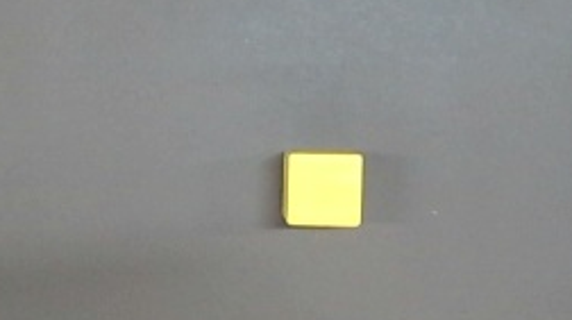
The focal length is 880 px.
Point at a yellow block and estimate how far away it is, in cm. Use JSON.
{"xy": [321, 180], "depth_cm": 61.3}
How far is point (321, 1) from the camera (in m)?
0.631
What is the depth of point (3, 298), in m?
0.657
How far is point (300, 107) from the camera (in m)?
0.639
